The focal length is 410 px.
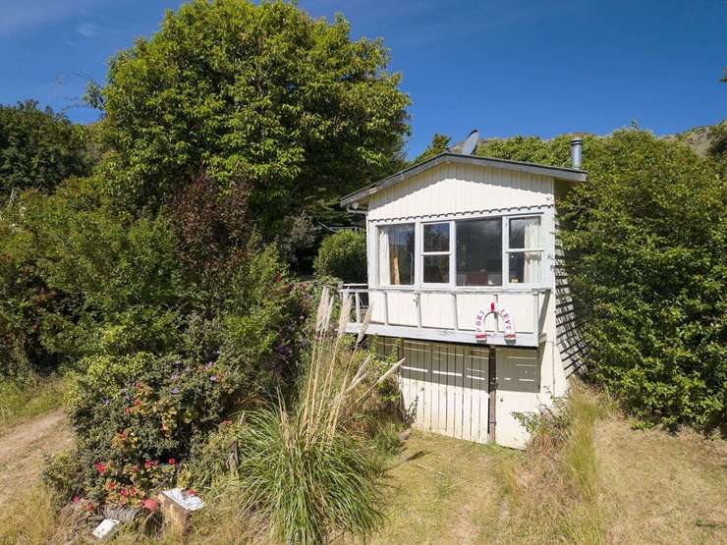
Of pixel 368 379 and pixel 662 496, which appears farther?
pixel 368 379

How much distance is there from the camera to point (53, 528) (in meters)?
4.61

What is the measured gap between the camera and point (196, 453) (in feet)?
17.0

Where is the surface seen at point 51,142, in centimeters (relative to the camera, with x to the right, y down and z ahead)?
(-1820, -757, 2378)

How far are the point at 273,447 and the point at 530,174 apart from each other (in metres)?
6.09

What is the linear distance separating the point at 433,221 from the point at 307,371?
3924 millimetres

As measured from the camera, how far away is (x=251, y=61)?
10.4 meters

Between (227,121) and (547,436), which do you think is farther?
(227,121)

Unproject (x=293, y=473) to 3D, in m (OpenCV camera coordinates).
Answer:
(-0.82, 2.34, 4.74)

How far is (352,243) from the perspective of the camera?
16312 mm

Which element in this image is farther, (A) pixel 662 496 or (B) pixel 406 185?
(B) pixel 406 185

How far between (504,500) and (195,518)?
404 centimetres

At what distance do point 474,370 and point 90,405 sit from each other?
6395mm

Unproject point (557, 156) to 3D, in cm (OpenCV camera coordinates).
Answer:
(936, -559, 1966)

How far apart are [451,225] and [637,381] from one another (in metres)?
4.04

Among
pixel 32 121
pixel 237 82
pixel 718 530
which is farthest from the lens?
pixel 32 121

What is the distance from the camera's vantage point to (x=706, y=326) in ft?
16.8

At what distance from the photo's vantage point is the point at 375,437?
7.08 metres

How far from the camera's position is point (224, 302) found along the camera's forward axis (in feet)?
20.8

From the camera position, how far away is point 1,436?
722cm

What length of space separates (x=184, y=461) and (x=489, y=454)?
5212mm

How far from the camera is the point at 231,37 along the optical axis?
411 inches

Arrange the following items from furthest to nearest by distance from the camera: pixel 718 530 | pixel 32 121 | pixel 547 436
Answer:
pixel 32 121 > pixel 547 436 > pixel 718 530
